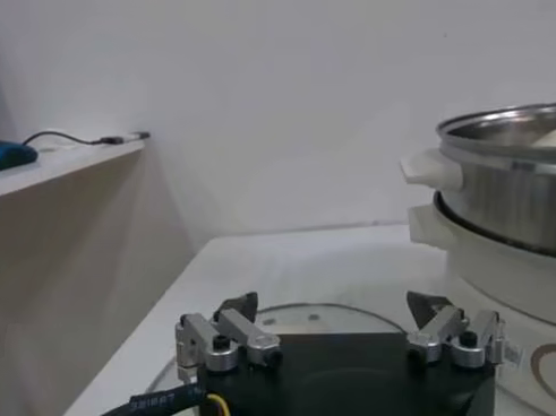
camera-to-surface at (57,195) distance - 797 mm
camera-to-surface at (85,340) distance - 916 mm
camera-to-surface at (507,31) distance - 570 mm
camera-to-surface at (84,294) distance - 871 mm
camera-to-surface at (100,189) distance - 780 mm
